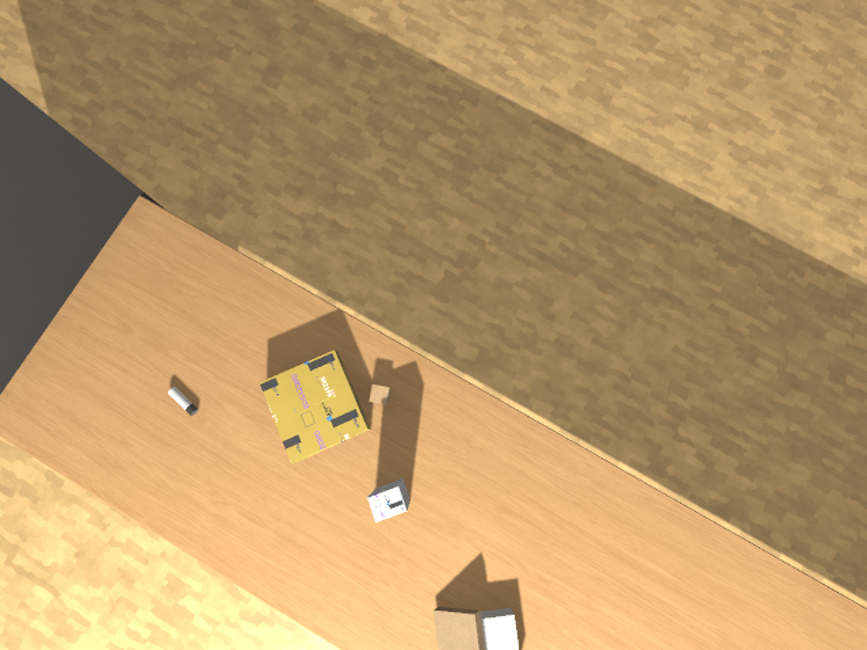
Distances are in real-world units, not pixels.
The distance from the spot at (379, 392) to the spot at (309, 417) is 138 millimetres.
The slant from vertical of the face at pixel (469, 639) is 55°.
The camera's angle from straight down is 10°.
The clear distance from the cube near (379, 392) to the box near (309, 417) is 19 millimetres.
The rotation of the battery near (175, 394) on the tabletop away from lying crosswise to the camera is 42°.
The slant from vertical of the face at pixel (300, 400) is 90°.
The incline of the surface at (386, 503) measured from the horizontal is 0°.
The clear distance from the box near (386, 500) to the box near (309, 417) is 105 millimetres.
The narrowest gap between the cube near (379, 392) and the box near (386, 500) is 141 millimetres.
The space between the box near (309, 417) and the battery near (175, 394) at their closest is 137 millimetres.
